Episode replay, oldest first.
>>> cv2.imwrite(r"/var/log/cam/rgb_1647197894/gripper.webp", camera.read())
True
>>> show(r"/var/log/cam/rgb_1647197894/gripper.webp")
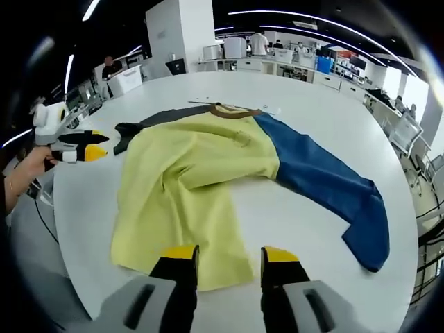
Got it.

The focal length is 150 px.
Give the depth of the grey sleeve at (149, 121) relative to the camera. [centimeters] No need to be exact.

about 36 centimetres

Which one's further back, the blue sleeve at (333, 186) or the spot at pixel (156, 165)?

the spot at pixel (156, 165)

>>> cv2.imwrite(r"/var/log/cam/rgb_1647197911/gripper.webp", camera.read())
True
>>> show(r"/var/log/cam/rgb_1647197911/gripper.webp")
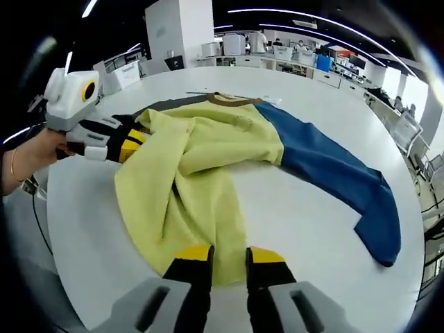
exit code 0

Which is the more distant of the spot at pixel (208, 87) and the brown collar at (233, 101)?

the spot at pixel (208, 87)

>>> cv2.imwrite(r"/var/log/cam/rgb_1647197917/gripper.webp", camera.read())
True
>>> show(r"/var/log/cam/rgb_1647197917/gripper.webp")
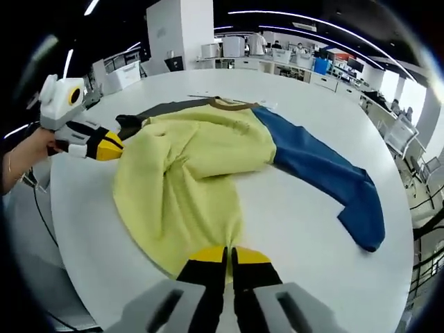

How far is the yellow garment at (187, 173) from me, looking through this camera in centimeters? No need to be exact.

about 17 centimetres

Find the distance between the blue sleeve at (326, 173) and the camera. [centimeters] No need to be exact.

about 20 centimetres

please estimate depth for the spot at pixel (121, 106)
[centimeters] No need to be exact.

about 49 centimetres

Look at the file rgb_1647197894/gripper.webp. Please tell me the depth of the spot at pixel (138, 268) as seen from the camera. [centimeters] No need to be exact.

about 13 centimetres

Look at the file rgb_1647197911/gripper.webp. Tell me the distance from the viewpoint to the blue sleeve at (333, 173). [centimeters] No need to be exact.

about 16 centimetres

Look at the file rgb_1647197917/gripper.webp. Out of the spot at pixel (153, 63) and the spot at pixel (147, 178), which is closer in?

the spot at pixel (147, 178)

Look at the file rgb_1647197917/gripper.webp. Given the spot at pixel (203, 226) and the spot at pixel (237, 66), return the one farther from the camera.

the spot at pixel (237, 66)

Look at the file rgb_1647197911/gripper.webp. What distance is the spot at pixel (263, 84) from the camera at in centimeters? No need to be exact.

about 42 centimetres

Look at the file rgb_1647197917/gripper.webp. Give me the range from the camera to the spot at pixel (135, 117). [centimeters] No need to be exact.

about 30 centimetres

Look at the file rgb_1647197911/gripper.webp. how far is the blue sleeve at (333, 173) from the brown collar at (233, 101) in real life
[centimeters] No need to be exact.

about 26 centimetres

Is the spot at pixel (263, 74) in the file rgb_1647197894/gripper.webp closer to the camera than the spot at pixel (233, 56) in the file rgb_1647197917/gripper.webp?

yes

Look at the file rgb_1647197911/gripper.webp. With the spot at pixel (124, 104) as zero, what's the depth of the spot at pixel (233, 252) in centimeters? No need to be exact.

about -34 centimetres

